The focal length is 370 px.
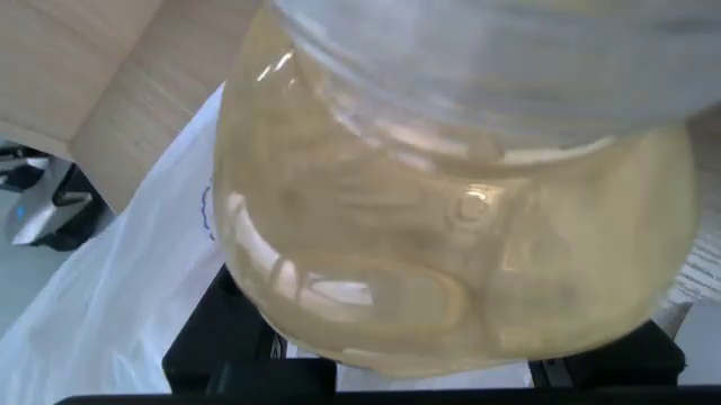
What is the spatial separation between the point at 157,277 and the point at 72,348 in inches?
1.97

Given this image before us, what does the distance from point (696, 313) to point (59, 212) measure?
71.04 inches

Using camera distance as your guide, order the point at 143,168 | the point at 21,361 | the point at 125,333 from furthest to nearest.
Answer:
the point at 143,168, the point at 125,333, the point at 21,361

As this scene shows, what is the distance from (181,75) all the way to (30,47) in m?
0.15

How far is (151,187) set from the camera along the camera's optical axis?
0.646ft

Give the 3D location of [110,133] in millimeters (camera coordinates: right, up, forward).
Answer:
(-289, 78, 426)

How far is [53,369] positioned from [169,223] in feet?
0.29

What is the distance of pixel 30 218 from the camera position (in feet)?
4.50

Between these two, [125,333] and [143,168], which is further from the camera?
[143,168]

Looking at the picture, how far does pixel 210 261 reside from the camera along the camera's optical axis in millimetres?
248

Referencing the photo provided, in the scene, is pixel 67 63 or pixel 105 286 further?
pixel 67 63

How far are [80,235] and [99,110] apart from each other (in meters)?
1.35

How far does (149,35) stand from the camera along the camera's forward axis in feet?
1.50

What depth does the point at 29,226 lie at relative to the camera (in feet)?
4.47

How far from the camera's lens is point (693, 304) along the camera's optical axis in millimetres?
165

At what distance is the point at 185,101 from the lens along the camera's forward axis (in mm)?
390

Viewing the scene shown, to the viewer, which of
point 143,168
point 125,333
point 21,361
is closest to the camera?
point 21,361

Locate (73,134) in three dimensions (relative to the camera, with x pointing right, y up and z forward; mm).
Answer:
(-357, 83, 457)

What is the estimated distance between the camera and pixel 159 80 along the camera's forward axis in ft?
1.38

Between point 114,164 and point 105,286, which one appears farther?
point 114,164

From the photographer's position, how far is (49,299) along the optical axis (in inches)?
6.93

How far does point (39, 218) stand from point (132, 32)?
133.5 cm

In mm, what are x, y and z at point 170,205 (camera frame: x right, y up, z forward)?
(-105, -3, 204)
